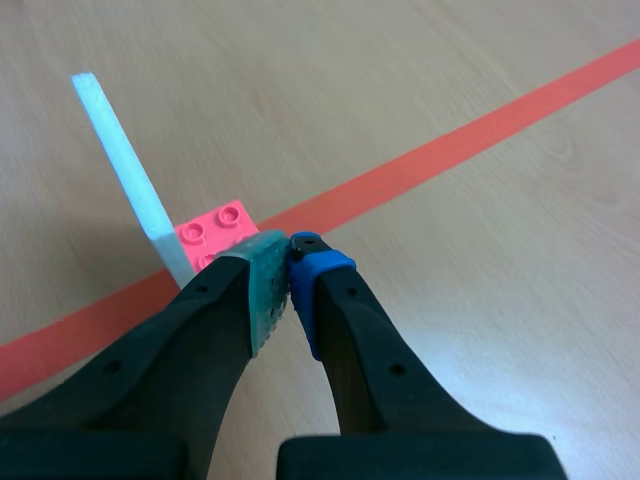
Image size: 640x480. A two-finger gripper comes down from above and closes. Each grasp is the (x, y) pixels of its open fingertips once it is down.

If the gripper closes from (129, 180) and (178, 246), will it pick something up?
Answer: No

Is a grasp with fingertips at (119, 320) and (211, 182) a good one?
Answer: Yes

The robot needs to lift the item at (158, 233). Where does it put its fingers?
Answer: [[105, 233], [197, 193]]

